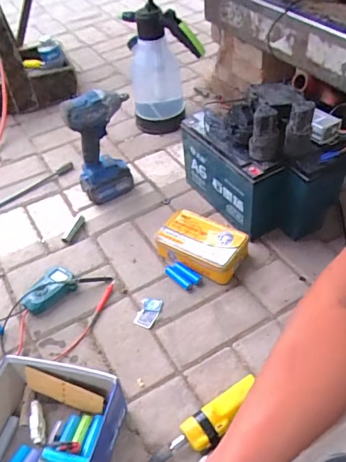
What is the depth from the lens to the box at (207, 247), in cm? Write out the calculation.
Edges: (161, 226), (242, 262)
True span across the line of sight ~ 18.0 cm
Span in the image = sqrt((242 - 161)**2 + (262 - 226)**2) = 89 px
Focal length ~ 420 px
Depth = focal length * true span / span in the image = 420 * 18.0 / 89 = 84.9 cm
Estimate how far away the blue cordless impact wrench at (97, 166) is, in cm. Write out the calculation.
Edges: (91, 89), (119, 196)
True span across the line of sight ~ 24.7 cm
Span in the image = sqrt((119 - 91)**2 + (196 - 89)**2) = 111 px
Depth = focal length * true span / span in the image = 420 * 24.7 / 111 = 93.5 cm
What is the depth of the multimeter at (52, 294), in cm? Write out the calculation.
Edges: (23, 307), (73, 273)
True span across the line of sight ~ 11.9 cm
Span in the image = sqrt((73 - 23)**2 + (307 - 273)**2) = 60 px
Depth = focal length * true span / span in the image = 420 * 11.9 / 60 = 83.3 cm
